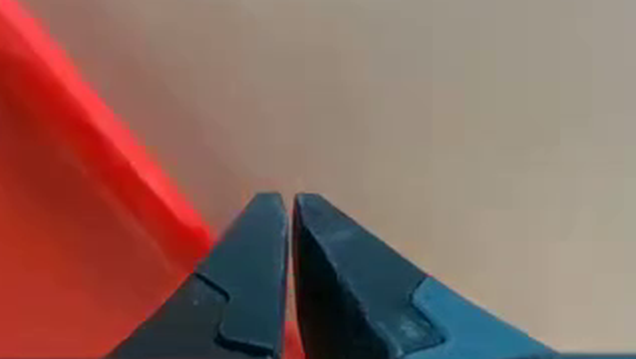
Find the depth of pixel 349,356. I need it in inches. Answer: 2.9 inches
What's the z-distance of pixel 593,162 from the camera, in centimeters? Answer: 13.2 centimeters
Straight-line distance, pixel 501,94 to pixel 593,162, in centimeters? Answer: 2.2 centimeters
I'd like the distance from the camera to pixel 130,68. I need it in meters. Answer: 0.124 meters
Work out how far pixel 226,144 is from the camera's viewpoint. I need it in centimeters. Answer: 12.9 centimeters
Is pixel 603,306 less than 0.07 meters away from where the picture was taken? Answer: no
